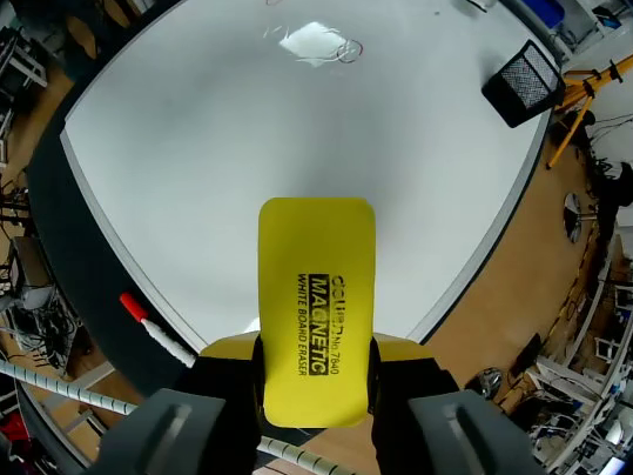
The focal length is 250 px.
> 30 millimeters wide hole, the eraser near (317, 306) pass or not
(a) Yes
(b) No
b
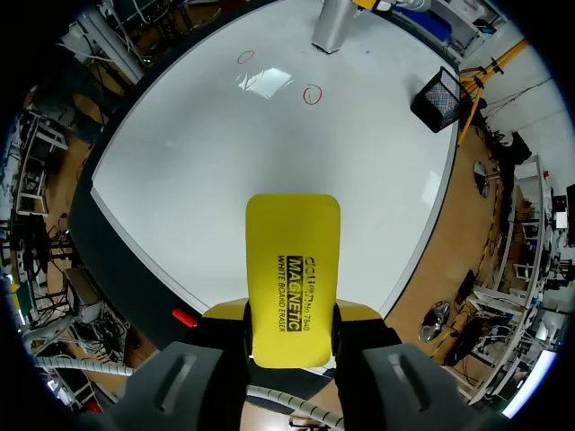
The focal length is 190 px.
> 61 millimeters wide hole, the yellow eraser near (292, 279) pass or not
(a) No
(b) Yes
b
